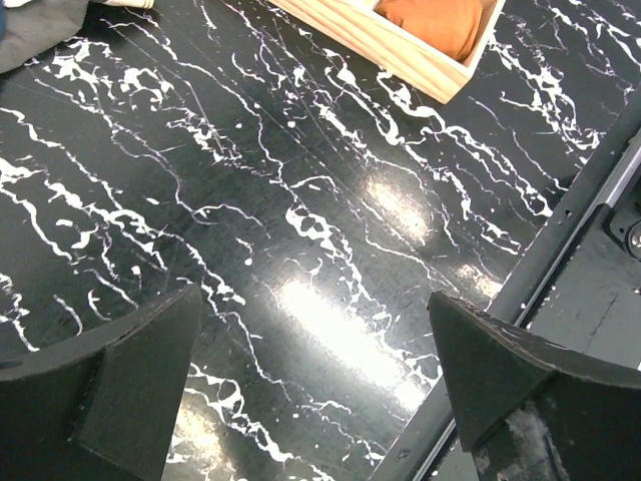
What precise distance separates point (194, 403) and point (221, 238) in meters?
0.133

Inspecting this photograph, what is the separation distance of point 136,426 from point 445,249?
0.328 metres

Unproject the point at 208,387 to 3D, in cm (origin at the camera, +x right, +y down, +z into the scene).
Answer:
(-9.0, 11.4, 31.0)

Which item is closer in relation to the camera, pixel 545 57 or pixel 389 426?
pixel 389 426

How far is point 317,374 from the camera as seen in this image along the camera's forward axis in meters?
0.329

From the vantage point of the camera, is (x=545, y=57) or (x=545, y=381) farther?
(x=545, y=57)

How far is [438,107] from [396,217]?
13.2 cm

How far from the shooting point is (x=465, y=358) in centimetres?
11.4

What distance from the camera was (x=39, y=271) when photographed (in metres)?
0.300

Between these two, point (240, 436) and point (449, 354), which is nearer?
point (449, 354)

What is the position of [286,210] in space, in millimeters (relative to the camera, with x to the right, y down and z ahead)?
(-31, -30, 351)

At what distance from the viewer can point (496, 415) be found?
9.4 centimetres

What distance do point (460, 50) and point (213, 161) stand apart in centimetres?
26.5

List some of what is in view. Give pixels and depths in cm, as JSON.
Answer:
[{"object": "black marble table", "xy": [300, 199], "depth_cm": 35.5}]

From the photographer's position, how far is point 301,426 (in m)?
0.318

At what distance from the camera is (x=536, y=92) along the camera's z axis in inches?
17.21

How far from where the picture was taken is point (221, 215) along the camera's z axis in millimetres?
338

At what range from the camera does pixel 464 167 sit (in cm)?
39.8
